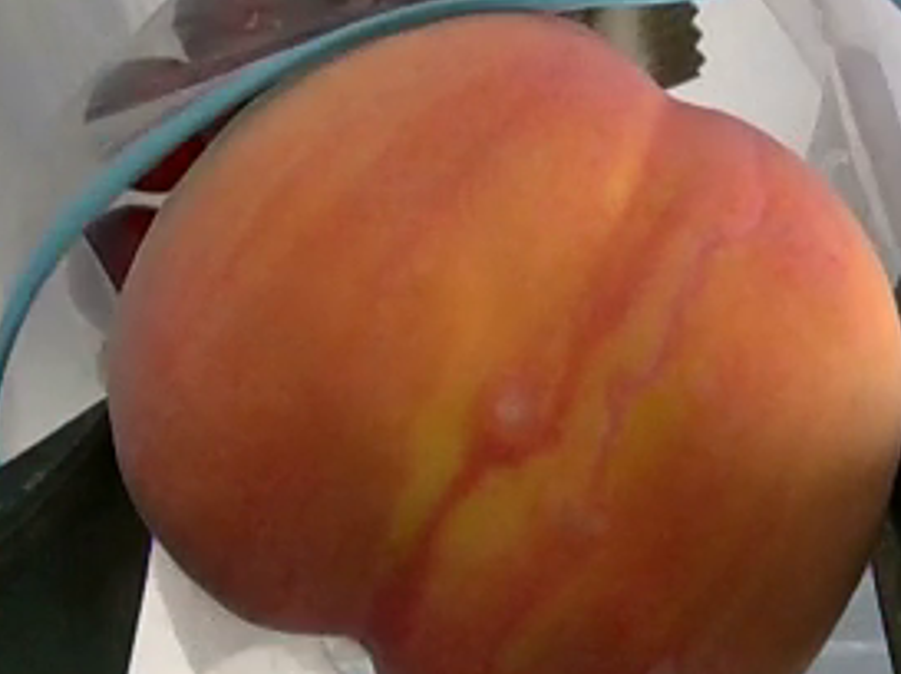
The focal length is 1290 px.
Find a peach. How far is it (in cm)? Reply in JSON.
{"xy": [506, 361], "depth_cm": 10.7}
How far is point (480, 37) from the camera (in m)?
0.121
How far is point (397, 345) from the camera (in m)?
0.107
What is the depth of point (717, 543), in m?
0.109
